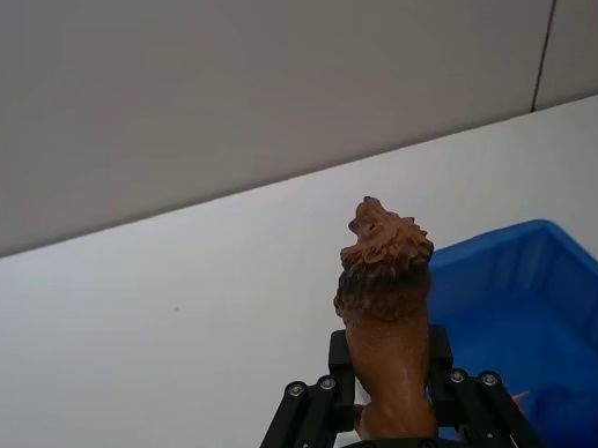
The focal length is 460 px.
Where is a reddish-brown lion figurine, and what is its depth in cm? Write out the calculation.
Location: (383, 280)
Edges: (343, 318), (426, 316)
Apparent size = sqrt((426 - 343)**2 + (318 - 316)**2) = 83 px
Real size ~ 2.9 cm
Depth = focal length * real size / apparent size = 460 * 2.9 / 83 = 16.1 cm
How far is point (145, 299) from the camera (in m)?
0.375
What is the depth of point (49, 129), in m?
0.385
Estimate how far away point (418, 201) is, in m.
0.470
